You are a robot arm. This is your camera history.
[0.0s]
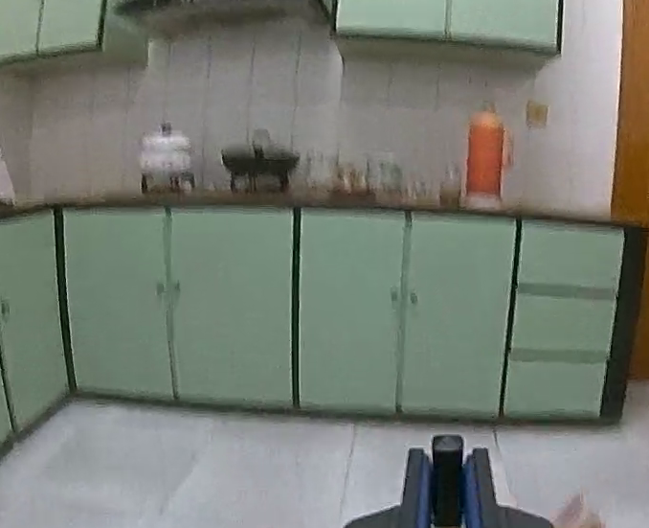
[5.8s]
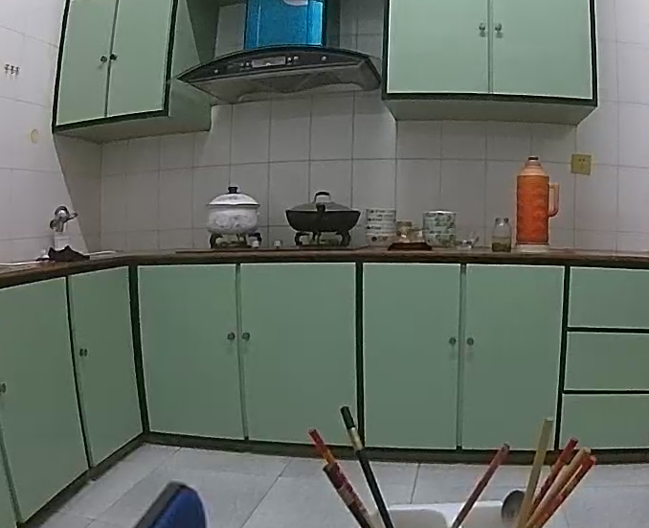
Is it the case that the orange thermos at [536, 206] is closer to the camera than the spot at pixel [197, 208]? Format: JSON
{"result": true}
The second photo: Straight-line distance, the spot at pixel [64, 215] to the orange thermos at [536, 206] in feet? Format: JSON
{"result_ft": 6.4}
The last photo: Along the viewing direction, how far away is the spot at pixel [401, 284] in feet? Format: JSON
{"result_ft": 6.7}
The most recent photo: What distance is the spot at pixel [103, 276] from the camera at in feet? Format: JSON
{"result_ft": 6.9}
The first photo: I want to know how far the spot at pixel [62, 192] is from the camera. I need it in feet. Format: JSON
{"result_ft": 8.6}
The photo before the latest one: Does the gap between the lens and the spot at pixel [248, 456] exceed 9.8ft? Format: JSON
{"result": false}
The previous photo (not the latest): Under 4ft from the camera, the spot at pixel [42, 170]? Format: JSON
{"result": false}
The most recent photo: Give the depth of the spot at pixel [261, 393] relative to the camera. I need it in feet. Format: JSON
{"result_ft": 7.3}
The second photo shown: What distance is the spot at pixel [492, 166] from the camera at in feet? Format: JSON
{"result_ft": 8.1}
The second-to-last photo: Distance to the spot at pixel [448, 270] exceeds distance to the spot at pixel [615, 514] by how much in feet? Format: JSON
{"result_ft": 1.7}
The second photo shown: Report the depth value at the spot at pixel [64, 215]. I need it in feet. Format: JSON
{"result_ft": 8.0}
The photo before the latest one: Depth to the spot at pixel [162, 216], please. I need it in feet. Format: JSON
{"result_ft": 6.6}
